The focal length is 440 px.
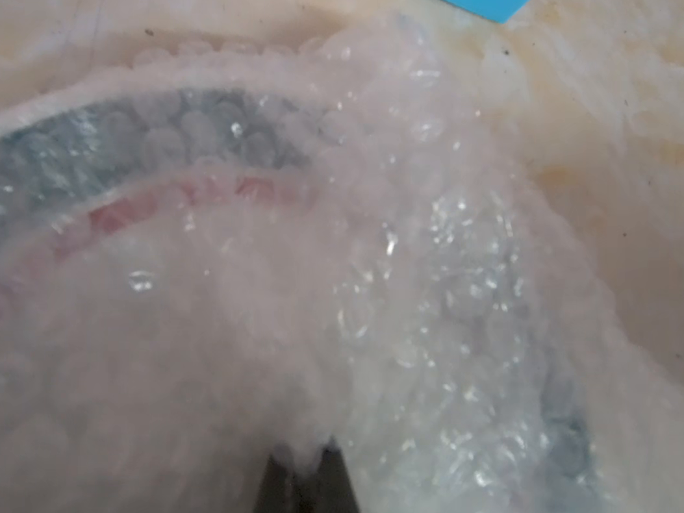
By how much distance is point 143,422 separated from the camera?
9.2cm

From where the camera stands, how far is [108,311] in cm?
9.2

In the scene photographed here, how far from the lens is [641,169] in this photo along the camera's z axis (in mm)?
210

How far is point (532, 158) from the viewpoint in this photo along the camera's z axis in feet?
0.572

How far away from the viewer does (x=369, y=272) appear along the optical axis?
113mm

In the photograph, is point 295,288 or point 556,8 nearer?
point 295,288

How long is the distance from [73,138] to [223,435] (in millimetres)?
69

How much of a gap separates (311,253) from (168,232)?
0.034 meters

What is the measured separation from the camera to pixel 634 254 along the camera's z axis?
0.196 meters

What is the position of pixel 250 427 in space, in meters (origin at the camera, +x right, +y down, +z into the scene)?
(-0.021, 0.035, 0.099)

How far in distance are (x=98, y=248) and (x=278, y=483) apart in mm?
58

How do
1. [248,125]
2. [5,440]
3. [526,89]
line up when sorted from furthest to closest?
1. [526,89]
2. [248,125]
3. [5,440]

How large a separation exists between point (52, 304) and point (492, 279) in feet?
0.361

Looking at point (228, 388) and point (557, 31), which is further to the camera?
point (557, 31)

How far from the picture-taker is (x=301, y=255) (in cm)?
10.7

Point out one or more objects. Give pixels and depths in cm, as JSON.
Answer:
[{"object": "plate", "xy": [50, 168], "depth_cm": 8.6}]

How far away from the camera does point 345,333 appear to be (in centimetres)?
10.9

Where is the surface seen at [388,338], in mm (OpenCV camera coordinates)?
(11, 19, 113)
